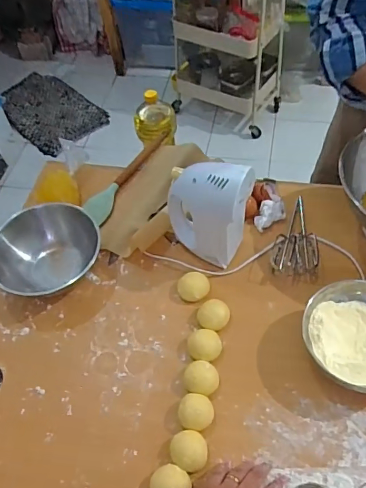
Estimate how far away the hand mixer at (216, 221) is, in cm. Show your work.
Opposite edges: (220, 162), (220, 268)
Real span ≈ 17.2 cm
Span in the image = 268 - 162 = 106 px
Focal length ≈ 420 px
Depth = focal length · real span / span in the image = 420 · 17.2 / 106 = 68.2 cm
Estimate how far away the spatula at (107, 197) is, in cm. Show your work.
Opposite edges: (86, 213), (167, 133)
Real span ≈ 23.5 cm
Span in the image = √((167 - 86)² + (213 - 133)²) = 114 px
Depth = focal length · real span / span in the image = 420 · 23.5 / 114 = 86.6 cm
